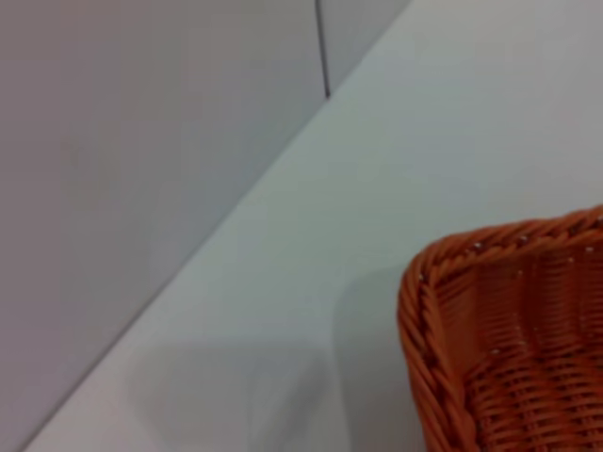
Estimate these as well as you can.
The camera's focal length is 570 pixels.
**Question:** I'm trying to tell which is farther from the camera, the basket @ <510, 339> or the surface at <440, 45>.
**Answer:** surface at <440, 45>

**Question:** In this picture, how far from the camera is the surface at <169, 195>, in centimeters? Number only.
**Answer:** 33.4

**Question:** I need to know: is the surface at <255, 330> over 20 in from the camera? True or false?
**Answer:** false

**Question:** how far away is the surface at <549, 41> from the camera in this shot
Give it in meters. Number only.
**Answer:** 0.440

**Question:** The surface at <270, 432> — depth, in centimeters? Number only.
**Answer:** 31.7

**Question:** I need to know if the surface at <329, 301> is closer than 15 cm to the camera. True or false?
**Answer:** false

